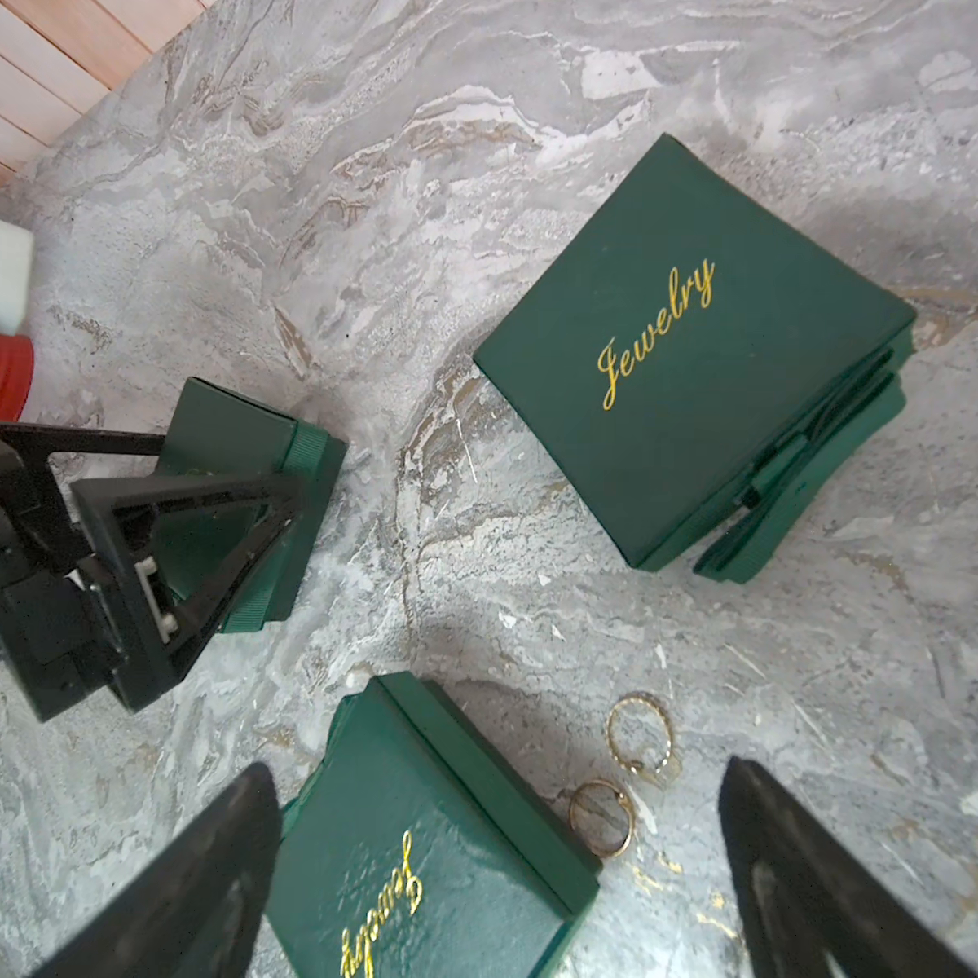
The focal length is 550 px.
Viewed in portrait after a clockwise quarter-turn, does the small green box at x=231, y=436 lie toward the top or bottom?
top
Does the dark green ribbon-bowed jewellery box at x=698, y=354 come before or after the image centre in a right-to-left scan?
before
